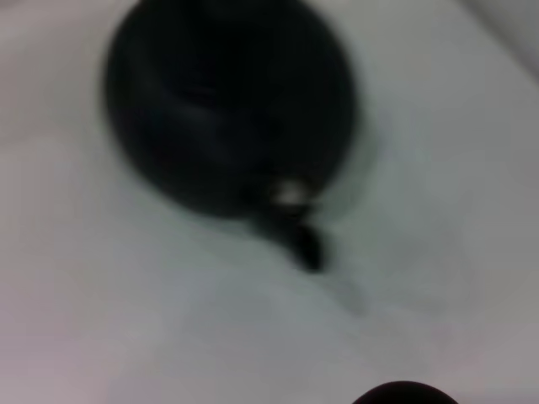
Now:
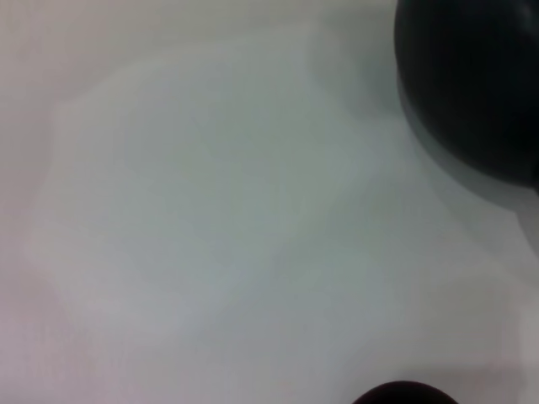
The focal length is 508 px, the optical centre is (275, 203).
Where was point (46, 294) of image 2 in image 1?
out of view
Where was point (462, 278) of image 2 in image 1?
[235, 304]
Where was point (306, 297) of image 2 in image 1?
[105, 369]
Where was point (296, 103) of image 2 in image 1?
[63, 209]
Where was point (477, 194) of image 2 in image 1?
[232, 232]
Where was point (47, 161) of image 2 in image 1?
out of view
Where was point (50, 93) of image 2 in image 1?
out of view
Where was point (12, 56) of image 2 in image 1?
out of view
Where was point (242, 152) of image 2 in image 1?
[22, 265]
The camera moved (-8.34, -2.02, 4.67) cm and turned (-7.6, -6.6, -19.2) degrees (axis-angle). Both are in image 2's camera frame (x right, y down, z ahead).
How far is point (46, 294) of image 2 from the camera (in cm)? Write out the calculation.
In image 1: out of view, so can't triangulate
Estimated depth ≈ 21.2 cm
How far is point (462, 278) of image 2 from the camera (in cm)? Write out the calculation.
In image 1: (235, 304)
Lens distortion: small
Without the rotation = (235, 304) rotated by (7.6, 6.6, 19.2) degrees = (274, 228)
Shift in x = 274 - 462 = -188 px
Pixels from centre = 274 - 275 = -1 px
Depth = (focal length × move right - pixels from centre × move ahead) / shift = (508 × (-8.34) - (-1) × 4.67) / (-188) = (-4236.72 - (-4.67)) / (-188) = -4232.05 / (-188) = 22.5 cm
